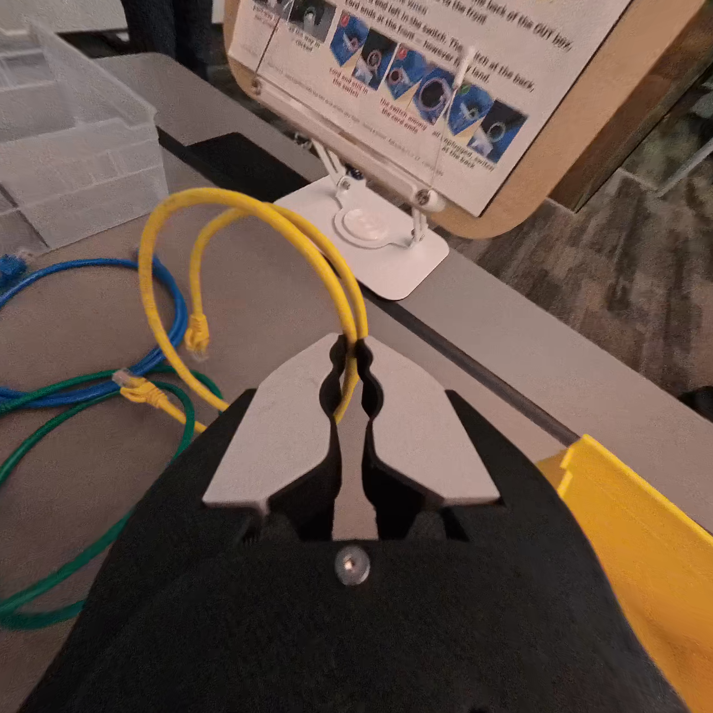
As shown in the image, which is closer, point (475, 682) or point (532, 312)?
point (475, 682)

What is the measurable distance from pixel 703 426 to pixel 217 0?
380.8 centimetres

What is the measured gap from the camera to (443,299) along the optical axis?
1.295 ft

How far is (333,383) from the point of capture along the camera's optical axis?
0.349 ft

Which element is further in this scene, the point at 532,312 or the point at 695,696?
the point at 532,312

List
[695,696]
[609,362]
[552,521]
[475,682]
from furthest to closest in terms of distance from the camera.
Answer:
1. [609,362]
2. [695,696]
3. [552,521]
4. [475,682]

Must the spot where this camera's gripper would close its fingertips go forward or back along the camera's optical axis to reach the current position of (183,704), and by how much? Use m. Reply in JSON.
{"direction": "back", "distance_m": 0.108}

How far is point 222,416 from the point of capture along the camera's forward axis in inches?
3.37

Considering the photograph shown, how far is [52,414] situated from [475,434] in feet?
1.023

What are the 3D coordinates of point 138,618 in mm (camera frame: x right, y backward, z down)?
(-32, -44, 39)

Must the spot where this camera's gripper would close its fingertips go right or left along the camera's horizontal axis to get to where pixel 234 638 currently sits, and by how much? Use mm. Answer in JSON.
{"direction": "left", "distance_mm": 16}

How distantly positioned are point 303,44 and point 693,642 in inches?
22.56

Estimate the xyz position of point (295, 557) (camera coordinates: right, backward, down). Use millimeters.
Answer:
(-10, -51, 34)

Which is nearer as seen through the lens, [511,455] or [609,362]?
[511,455]

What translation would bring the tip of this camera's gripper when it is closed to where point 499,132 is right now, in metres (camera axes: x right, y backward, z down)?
(0.105, -0.071, -0.155)

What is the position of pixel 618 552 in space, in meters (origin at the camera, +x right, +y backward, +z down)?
(0.206, -0.235, 0.154)

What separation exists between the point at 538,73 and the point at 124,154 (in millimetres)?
360

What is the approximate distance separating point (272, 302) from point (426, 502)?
0.304 m

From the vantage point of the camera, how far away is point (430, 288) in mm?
399

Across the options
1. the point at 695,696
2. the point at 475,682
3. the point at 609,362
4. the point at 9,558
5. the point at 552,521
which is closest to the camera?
the point at 475,682

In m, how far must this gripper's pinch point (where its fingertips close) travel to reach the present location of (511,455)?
0.087

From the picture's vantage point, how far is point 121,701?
0.037 m

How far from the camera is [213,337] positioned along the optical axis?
29.6 centimetres

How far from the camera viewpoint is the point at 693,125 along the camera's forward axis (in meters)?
4.154

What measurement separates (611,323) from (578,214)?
1.056 meters

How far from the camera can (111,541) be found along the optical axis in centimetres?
18.1

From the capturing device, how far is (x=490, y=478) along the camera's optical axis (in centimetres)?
6.8
